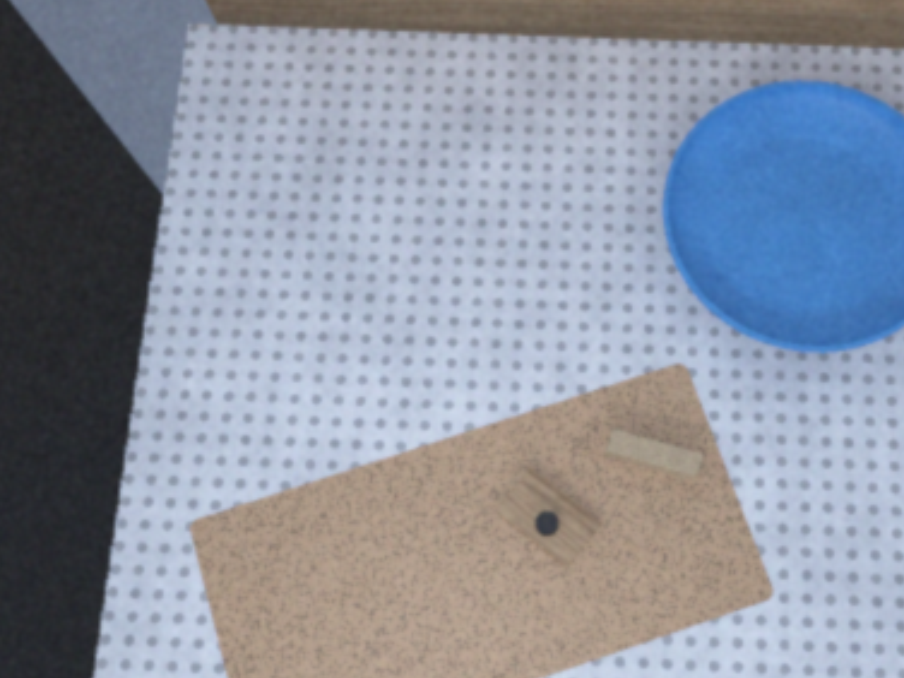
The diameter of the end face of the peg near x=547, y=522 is 0.7 in.
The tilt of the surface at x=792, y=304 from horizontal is 2 deg.
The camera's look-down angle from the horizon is 70 deg.
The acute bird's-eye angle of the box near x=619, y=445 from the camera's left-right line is 18 deg.
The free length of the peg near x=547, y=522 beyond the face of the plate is 0.4 in.
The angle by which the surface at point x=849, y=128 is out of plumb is 64 deg.
